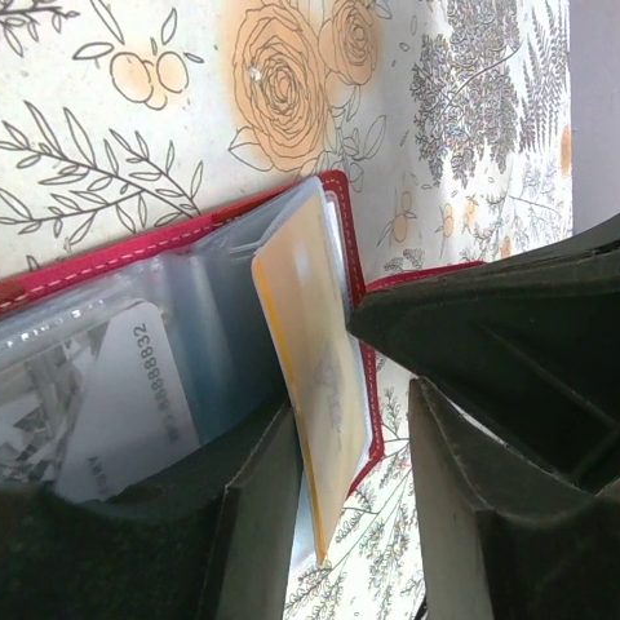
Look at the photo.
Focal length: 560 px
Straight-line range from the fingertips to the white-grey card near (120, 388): 3 inches.
